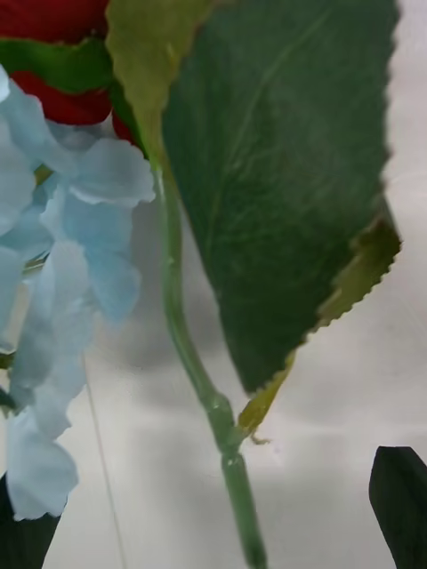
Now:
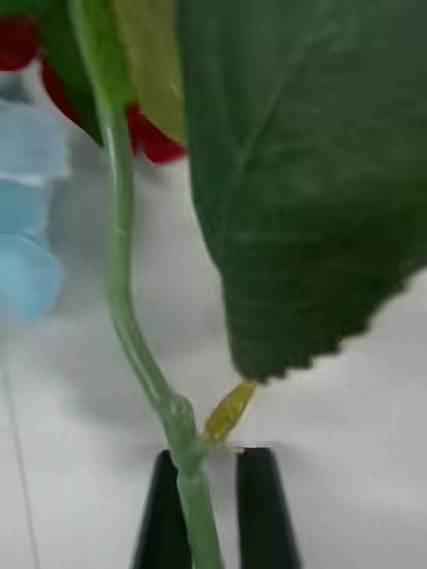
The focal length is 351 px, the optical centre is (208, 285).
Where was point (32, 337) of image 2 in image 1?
[105, 334]
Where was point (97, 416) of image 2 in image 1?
[166, 401]
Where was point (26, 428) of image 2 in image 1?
[102, 413]
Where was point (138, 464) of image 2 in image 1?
[203, 442]
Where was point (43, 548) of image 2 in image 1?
[121, 513]
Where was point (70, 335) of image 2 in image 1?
[140, 332]
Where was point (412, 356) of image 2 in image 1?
out of view
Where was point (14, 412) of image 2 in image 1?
[91, 400]
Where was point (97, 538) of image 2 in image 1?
[168, 505]
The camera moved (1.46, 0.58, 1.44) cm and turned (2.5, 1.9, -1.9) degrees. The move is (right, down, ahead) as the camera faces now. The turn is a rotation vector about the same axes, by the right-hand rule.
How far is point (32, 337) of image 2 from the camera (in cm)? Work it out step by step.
Same point in image 1: (105, 334)
Lens distortion: small
Without the rotation = (105, 334) rotated by (-2.5, -1.9, 1.9) degrees = (90, 347)
Shift in x = 90 - 32 = 58 px
Pixels from centre = 90 - 208 = -118 px
Depth = (focal length · move right - pixels from centre · move ahead) / shift = (351 · 1.46 - (-118) · 1.44) / 58 = (512.46 - (-169.92)) / 58 = 682.38 / 58 = 11.8 cm
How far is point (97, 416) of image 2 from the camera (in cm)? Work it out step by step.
Same point in image 1: (166, 401)
Lens distortion: small
Without the rotation = (166, 401) rotated by (-2.5, -1.9, 1.9) degrees = (149, 417)
Shift in x = 149 - 97 = 52 px
Pixels from centre = 149 - 208 = -59 px
Depth = (focal length · move right - pixels from centre · move ahead) / shift = (351 · 1.46 - (-59) · 1.44) / 52 = (512.46 - (-84.96)) / 52 = 597.42 / 52 = 11.5 cm
